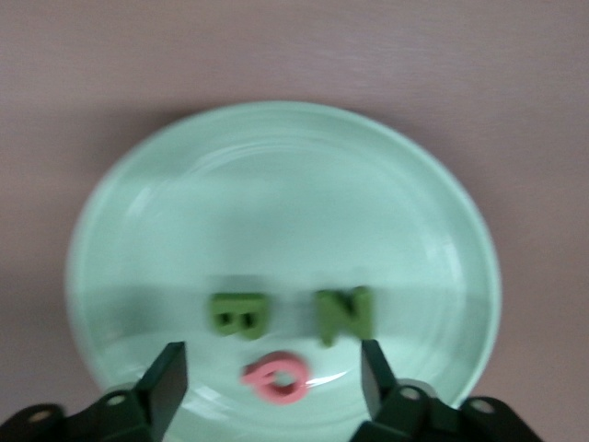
For the pink looped letter, the width is three centimetres.
In camera coordinates, the pink looped letter has a depth of twenty centimetres.
